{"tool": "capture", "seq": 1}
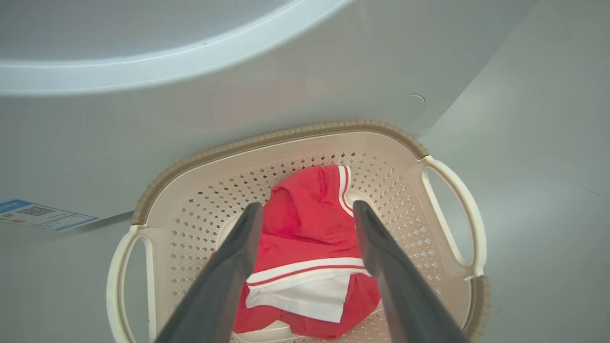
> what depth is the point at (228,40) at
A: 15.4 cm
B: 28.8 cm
A
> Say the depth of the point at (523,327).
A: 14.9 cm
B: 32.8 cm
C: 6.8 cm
B
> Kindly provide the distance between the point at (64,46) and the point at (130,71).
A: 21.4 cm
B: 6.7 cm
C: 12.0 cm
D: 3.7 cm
D
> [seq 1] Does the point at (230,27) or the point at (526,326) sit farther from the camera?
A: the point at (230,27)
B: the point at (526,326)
B
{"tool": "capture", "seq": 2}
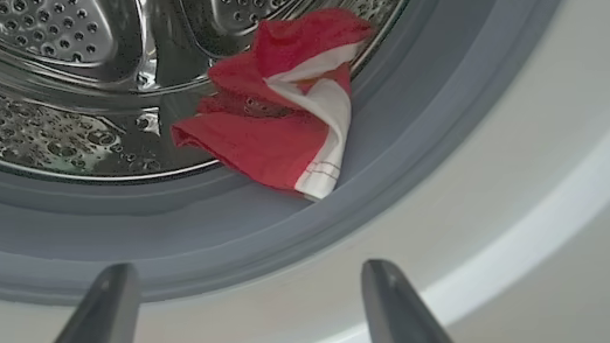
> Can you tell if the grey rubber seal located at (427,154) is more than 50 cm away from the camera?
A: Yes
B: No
B
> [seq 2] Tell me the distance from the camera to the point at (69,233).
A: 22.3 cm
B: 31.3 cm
A
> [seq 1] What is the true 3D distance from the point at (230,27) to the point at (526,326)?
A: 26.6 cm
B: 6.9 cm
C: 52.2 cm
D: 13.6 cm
C
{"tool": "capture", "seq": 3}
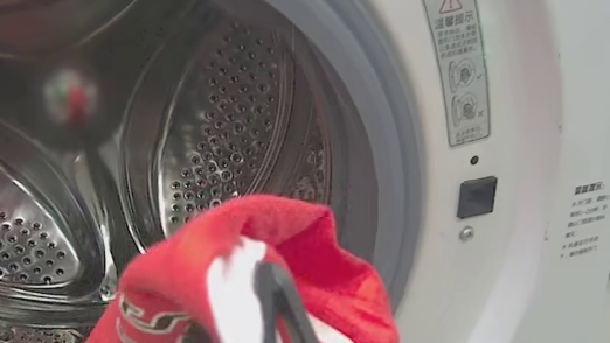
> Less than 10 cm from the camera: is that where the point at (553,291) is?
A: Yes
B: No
B
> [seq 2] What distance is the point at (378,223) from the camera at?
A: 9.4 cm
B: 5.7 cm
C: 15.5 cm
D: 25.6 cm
D
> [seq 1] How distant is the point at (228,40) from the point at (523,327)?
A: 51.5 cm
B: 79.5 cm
A
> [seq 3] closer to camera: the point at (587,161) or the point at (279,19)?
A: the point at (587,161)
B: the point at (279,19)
B
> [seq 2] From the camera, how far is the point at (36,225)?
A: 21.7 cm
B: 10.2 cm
A
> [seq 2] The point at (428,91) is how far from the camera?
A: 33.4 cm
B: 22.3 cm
B
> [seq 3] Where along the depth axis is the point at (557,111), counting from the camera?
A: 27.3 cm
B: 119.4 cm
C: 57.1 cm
A
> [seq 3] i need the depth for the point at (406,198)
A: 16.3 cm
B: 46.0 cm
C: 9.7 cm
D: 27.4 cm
D
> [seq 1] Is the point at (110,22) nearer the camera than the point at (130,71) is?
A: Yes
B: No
A
